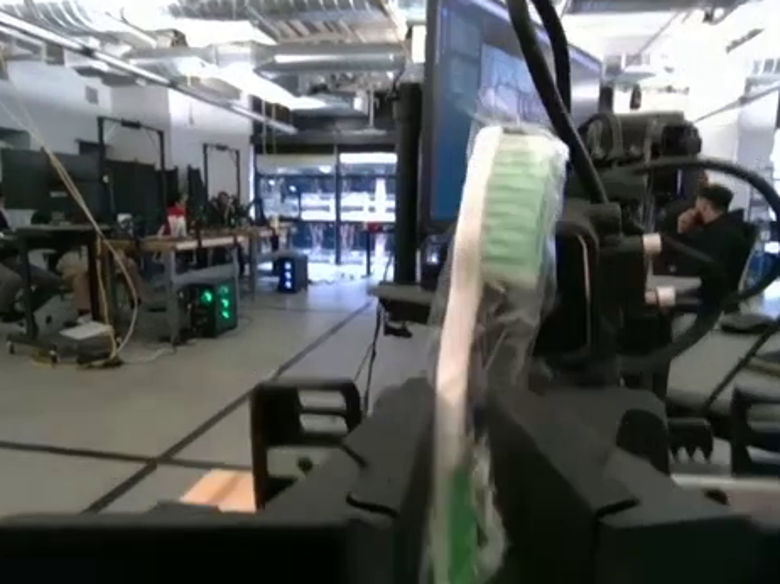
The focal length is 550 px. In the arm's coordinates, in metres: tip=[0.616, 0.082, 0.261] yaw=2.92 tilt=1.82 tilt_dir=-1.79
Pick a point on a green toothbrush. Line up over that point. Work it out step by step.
Green toothbrush: at (488, 243)
Going straight down, the gripper lands at: (454, 395)
Offset right in the picture: about 0.007 m
Offset up in the picture: about 0.003 m
Picture right, in the arm's axes = (cos(yaw), sin(yaw)) = (cos(2.92), sin(2.92)) = (-0.976, 0.220)
Picture up, in the arm's axes = (-sin(yaw), cos(yaw)) = (-0.220, -0.976)
Move = offset right * picture right + offset up * picture up = 0.007 * (-0.976, 0.220) + 0.003 * (-0.220, -0.976) = (-0.007, -0.001) m
Target = tip + move = (0.616, 0.082) + (-0.007, -0.001) = (0.609, 0.081) m
Length of the move = sqrt((-0.007)^2 + (-0.001)^2) = 0.007 m
Lined up already (within 0.02 m)? 0.007 < 0.02, so yes
